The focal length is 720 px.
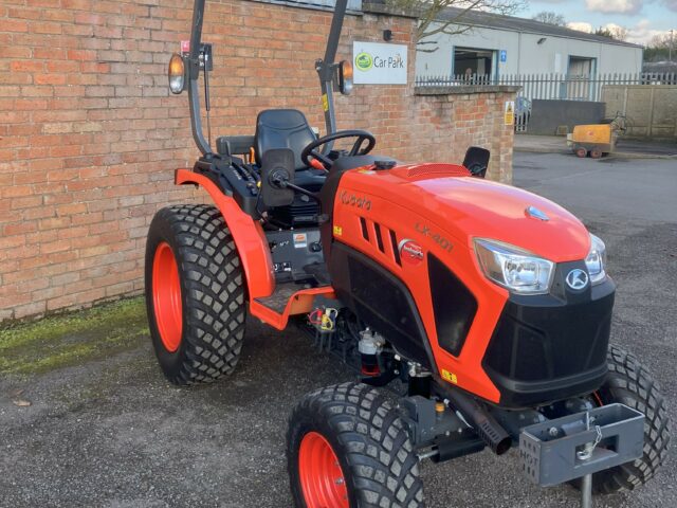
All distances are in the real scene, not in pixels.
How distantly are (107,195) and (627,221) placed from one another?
6345 millimetres

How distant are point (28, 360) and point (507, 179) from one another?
6.94 metres

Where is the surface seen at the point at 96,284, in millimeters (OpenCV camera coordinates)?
(-1837, 229, 5473)

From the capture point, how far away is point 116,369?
433 centimetres

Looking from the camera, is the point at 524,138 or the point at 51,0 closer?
the point at 51,0

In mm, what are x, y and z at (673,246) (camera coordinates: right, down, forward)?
(3526, -84, 7582)

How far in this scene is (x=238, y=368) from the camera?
14.2 ft

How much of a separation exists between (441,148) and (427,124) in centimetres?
41

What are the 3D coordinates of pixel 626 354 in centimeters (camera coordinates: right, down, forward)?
(119, 41, 298)

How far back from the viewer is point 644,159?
1608 centimetres

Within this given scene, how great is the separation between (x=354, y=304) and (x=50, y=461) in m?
1.60

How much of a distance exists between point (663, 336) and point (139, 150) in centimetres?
403

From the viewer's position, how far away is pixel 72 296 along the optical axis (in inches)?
210

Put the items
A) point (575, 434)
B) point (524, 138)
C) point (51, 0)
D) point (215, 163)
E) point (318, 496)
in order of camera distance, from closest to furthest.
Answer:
point (575, 434) → point (318, 496) → point (215, 163) → point (51, 0) → point (524, 138)

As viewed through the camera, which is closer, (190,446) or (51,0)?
(190,446)

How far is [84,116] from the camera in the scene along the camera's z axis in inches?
203

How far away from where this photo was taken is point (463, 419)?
2.66 m

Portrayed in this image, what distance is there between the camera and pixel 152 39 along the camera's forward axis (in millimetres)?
5484

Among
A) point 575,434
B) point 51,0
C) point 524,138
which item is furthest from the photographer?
point 524,138

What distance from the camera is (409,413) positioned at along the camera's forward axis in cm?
267

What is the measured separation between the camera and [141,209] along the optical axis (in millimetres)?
5629

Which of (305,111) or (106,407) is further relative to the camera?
(305,111)

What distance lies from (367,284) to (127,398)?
1777 millimetres
